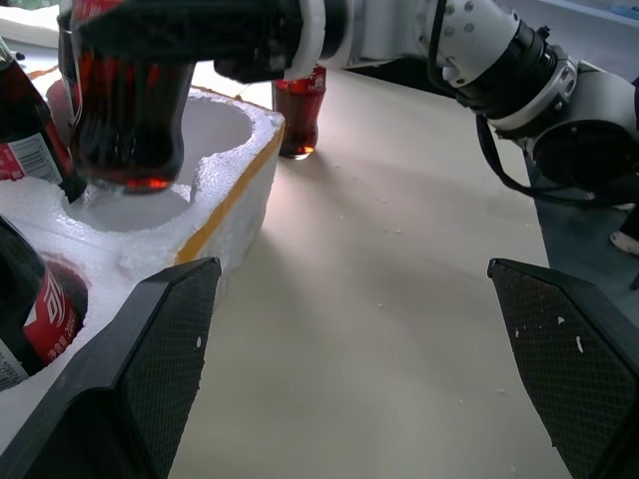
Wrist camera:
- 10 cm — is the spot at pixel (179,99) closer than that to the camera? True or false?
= False.
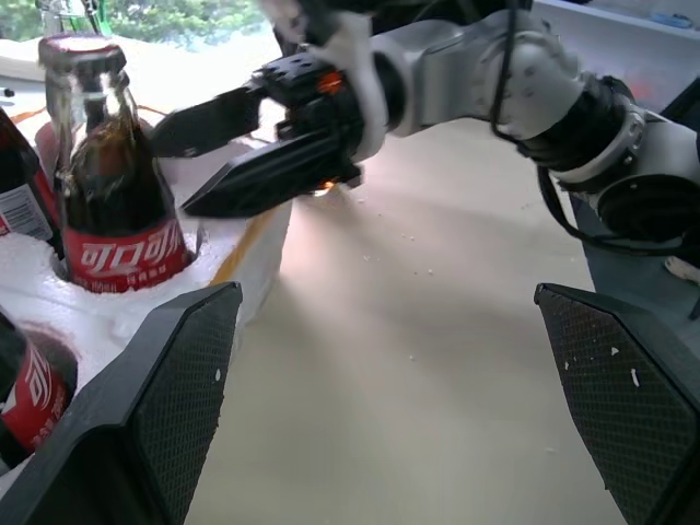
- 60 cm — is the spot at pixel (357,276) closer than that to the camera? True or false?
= True.
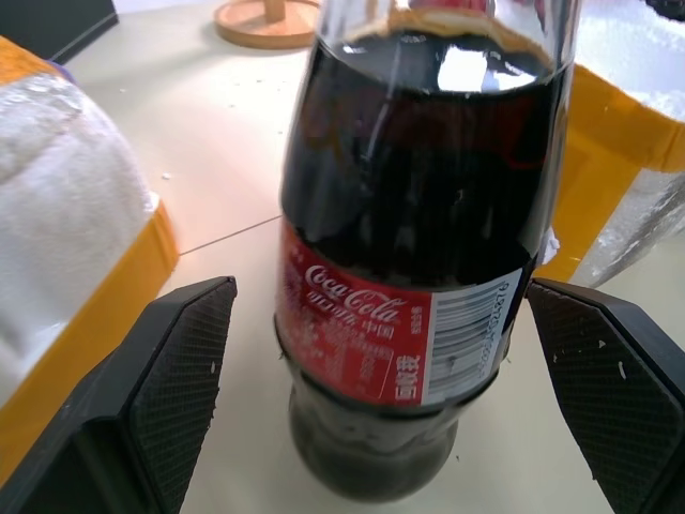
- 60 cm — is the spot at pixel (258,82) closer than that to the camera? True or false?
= True.
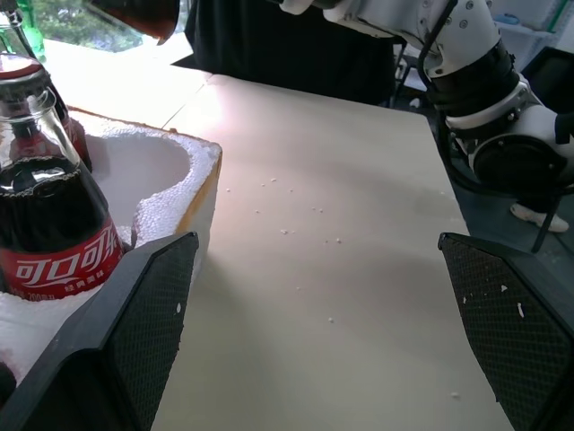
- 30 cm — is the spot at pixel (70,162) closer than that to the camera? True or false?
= True.
